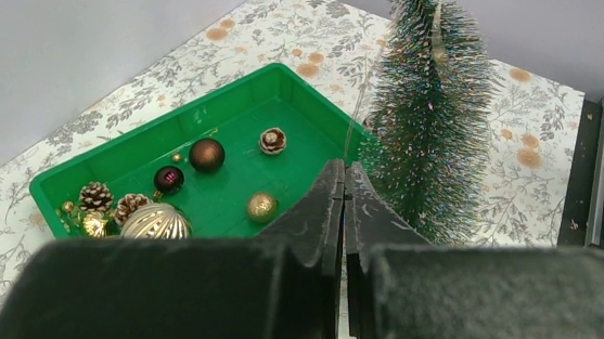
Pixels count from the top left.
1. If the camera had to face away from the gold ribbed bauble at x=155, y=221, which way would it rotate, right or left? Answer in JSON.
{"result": "right"}
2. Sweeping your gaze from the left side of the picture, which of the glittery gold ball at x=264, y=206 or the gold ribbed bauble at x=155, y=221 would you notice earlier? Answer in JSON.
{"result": "the gold ribbed bauble"}
